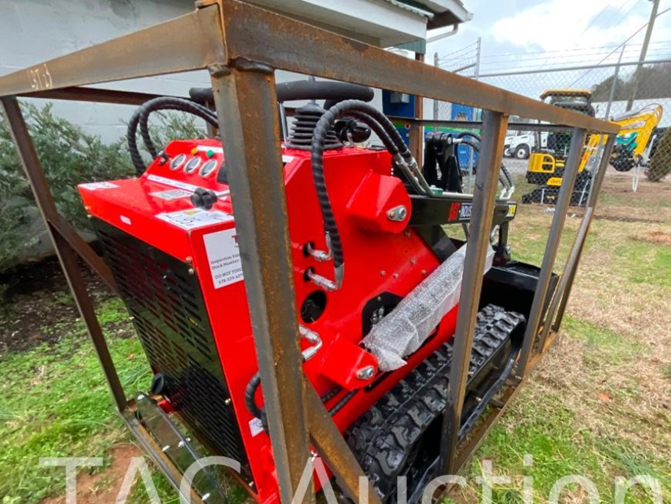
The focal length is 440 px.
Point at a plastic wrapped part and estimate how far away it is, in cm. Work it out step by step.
Position in the image: (419, 312)
Opposite edges: (376, 358), (489, 247)
Apparent size = sqrt((489 - 376)^2 + (358 - 247)^2) = 158 px
True size: about 47.2 cm
Depth = focal length * true size / apparent size = 440 * 47.2 / 158 = 131.4 cm
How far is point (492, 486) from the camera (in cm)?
152.0
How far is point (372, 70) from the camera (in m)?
0.664
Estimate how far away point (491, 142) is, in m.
0.935
